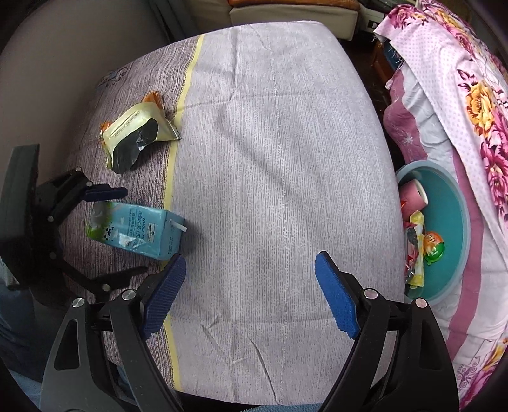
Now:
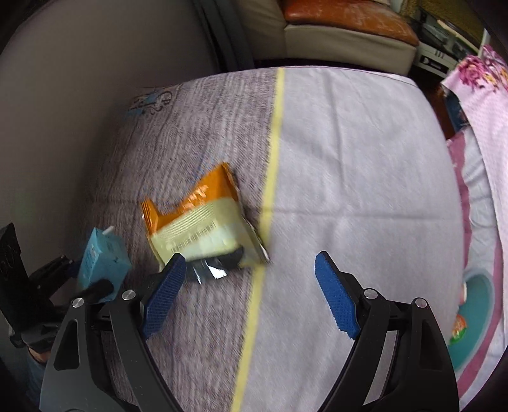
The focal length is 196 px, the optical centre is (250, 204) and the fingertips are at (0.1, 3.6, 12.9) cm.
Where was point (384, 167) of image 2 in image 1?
[272, 69]
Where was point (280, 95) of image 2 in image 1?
[198, 49]
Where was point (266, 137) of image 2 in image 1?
[183, 72]
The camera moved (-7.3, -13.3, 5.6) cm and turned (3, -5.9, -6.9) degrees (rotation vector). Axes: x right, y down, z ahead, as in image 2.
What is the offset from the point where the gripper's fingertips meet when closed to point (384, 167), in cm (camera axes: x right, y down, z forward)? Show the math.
Match in image 1: (272, 69)
Lens distortion: too large to triangulate
Depth by eye: about 17.6 cm
Right of the camera: about 14.7 cm
Down from the camera: about -4.1 cm
Offset = (right, down, depth) - fingertips = (14.7, -4.1, 17.6) - (0.1, 3.6, 12.9) = (14.6, -7.7, 4.7) cm
Would the fingertips close on that exact spot? no
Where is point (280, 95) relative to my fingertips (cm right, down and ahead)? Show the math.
Match in image 1: (198, 49)
Lens distortion: too large to triangulate
Depth by eye: about 23.1 cm
Right of the camera: about 4.0 cm
Down from the camera: about -14.6 cm
Offset = (right, down, depth) - fingertips = (4.0, -14.6, 23.1) - (0.1, 3.6, 12.9) = (3.9, -18.2, 10.2) cm
Would the fingertips close on that exact spot? no
